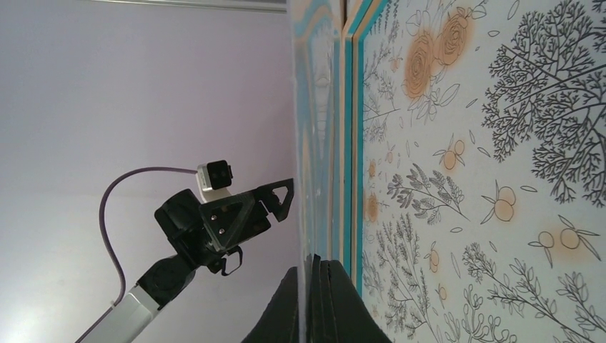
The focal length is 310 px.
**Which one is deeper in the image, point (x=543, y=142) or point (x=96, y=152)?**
Point (x=96, y=152).

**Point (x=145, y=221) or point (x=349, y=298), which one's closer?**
Point (x=349, y=298) is nearer the lens.

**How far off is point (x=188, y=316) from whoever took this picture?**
Roughly 76.0 centimeters from the viewpoint.

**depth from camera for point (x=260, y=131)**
Depth: 72.7 centimeters.

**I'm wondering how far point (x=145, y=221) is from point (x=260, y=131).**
Looks like 34.7 centimeters.

